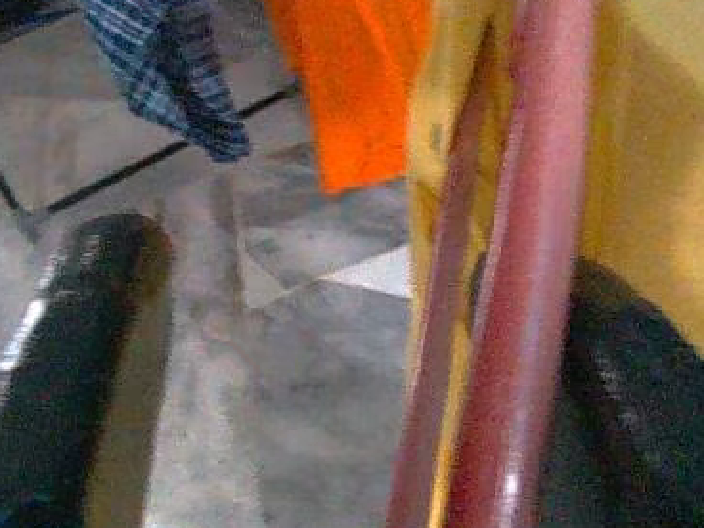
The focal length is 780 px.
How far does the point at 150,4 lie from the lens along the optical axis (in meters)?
0.681

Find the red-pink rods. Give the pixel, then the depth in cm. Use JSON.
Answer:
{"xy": [523, 234], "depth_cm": 7.6}

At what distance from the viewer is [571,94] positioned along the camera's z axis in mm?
81

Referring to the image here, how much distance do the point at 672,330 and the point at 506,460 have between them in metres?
0.020

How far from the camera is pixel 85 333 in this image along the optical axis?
69mm

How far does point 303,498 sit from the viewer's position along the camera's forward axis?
2.933 ft

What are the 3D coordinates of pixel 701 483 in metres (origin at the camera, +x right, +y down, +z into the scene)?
(0.027, 0.017, 0.064)

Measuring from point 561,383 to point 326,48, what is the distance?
813mm

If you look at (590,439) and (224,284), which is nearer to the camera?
(590,439)

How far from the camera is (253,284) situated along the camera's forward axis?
3.614ft

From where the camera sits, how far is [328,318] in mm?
1049

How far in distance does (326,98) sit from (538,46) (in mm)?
822

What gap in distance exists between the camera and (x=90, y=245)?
83mm

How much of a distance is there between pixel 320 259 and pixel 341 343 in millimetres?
151

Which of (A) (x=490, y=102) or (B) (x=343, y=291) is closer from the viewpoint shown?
(A) (x=490, y=102)

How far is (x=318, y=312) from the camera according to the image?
3.464 feet

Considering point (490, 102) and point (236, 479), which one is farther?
point (236, 479)

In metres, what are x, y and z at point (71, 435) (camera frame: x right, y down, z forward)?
(-0.022, 0.014, 0.060)
